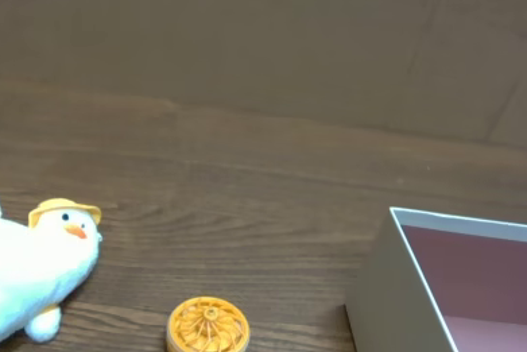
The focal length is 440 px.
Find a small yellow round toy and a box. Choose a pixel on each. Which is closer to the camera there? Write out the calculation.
Small yellow round toy: at (208, 324), depth ~ 27.6 cm
Box: at (492, 302), depth ~ 32.2 cm
Comparison: 27.6 < 32.2
Closer: small yellow round toy
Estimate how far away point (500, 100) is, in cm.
56.8
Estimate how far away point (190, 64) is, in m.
0.561
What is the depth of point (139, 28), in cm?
53.7
